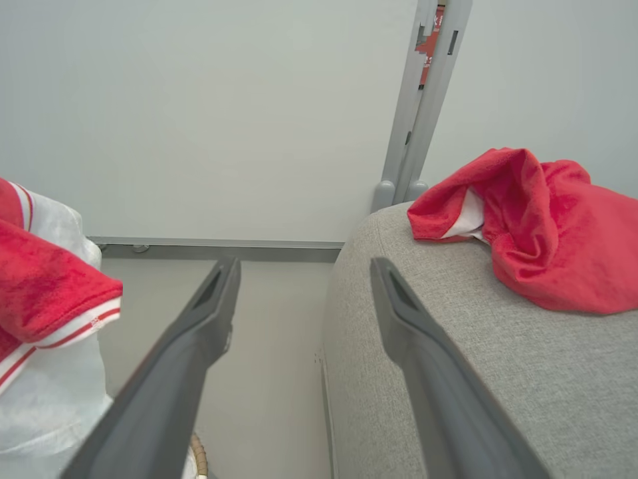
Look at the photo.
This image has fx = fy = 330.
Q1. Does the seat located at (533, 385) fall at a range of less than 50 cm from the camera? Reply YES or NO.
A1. YES

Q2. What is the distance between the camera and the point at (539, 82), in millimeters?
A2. Looks like 584 mm.

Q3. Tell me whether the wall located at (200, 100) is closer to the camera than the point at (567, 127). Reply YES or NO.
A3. YES

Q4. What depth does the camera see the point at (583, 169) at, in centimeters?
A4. The point at (583, 169) sits about 31.6 cm away.

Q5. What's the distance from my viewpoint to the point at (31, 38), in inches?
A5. Depth: 18.0 in.

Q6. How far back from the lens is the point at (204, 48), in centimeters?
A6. 50.0 cm from the camera.

